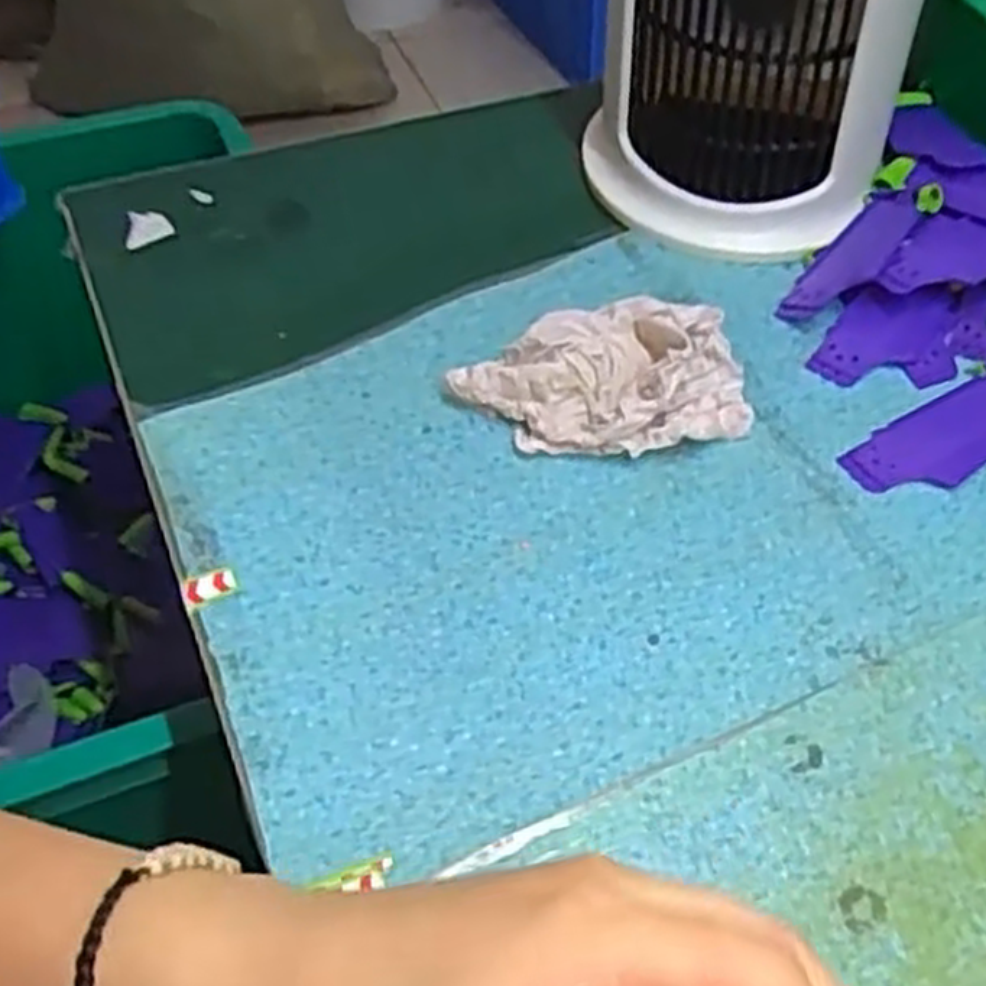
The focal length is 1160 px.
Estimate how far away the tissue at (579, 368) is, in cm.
45.2
